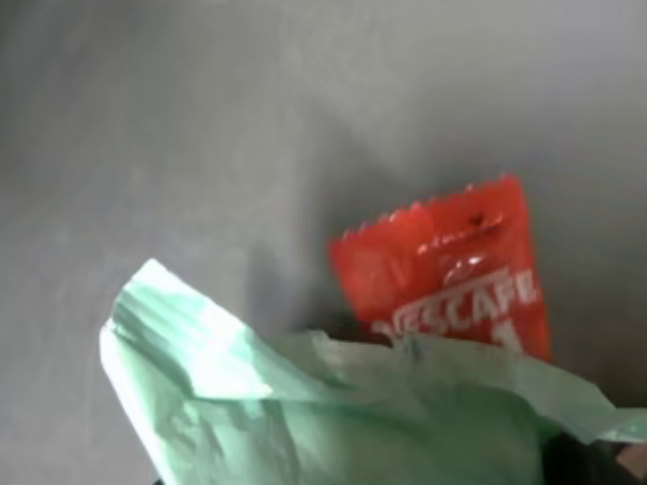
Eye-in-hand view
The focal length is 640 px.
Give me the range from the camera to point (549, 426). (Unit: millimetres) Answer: 80 mm
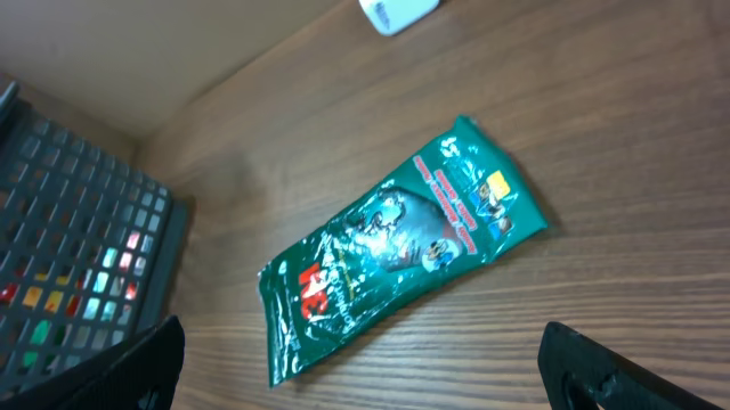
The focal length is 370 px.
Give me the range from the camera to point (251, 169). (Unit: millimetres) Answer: 576 mm
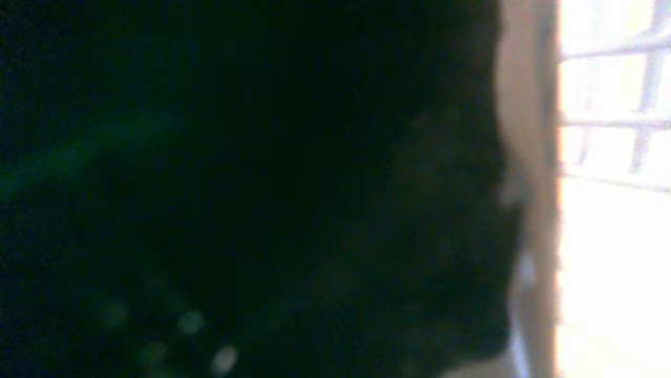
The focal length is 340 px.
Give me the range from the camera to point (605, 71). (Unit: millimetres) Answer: 166 mm
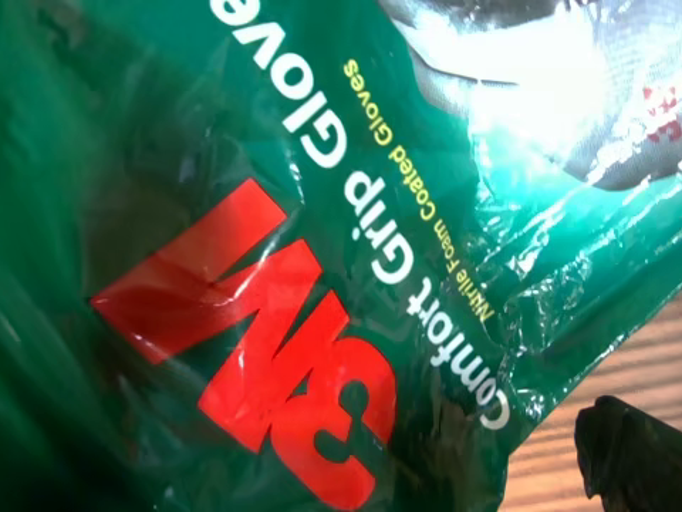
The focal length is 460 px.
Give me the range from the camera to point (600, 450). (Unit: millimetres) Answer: 90 mm
